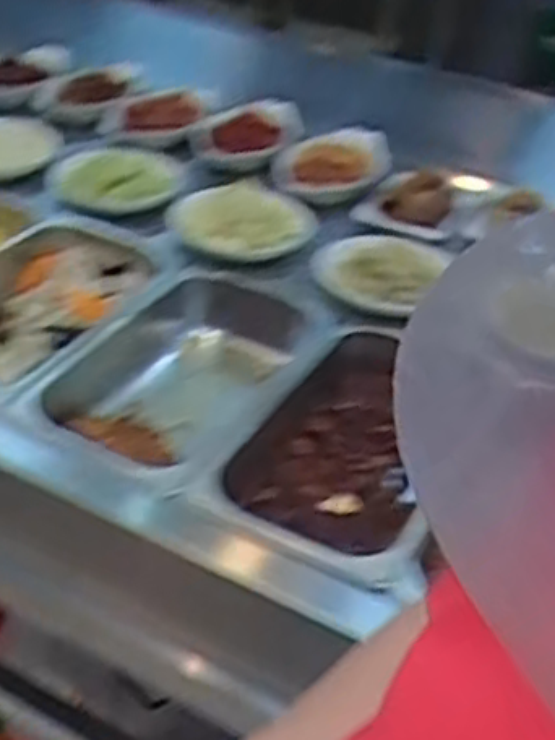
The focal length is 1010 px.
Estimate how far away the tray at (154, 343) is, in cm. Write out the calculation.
Edges: (89, 443), (282, 294)
True span ≈ 23.8 cm
Apparent span = √((282 − 89)² + (443 − 294)²) = 244 px
Distance = focal length × true span / apparent span = 1010 × 23.8 / 244 = 98.5 cm
